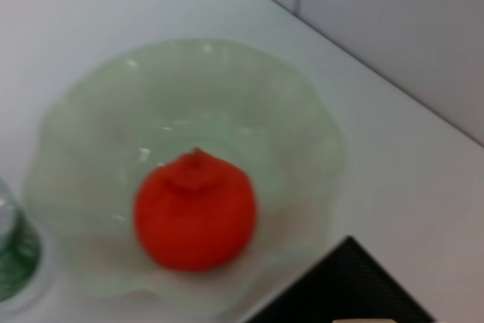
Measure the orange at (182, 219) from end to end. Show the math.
Actual size ≈ 8.4 cm
Endpoints: (139, 241), (252, 185)
Apparent size = sqrt((252 - 139)^2 + (241 - 185)^2) = 126 px
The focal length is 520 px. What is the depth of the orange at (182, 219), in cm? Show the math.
Depth = focal length * actual size / apparent size = 520 * 8.4 / 126 = 34.7 cm
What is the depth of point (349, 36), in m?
0.470
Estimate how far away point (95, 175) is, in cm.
39.2
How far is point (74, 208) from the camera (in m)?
0.360
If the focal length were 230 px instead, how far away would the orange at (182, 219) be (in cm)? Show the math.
Depth = focal length * actual size / apparent size = 230 * 8.4 / 126 = 15.3 cm
